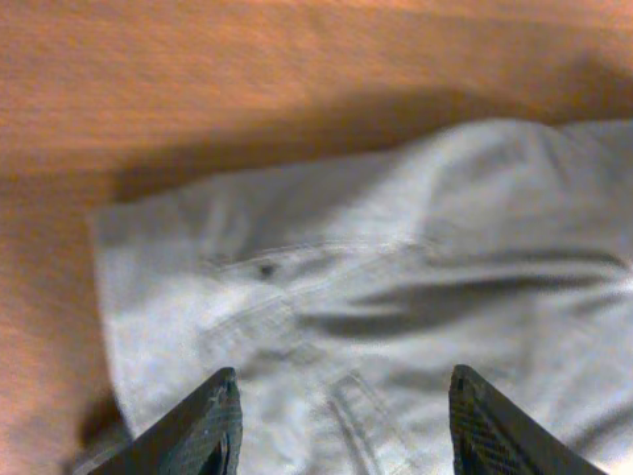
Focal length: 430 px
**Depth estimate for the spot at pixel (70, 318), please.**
approximately 207 mm

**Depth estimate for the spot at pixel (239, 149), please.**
approximately 229 mm

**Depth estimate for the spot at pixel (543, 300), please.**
approximately 294 mm

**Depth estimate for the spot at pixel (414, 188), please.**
approximately 240 mm

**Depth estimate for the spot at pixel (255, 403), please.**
approximately 214 mm

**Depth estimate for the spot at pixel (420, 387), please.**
approximately 245 mm

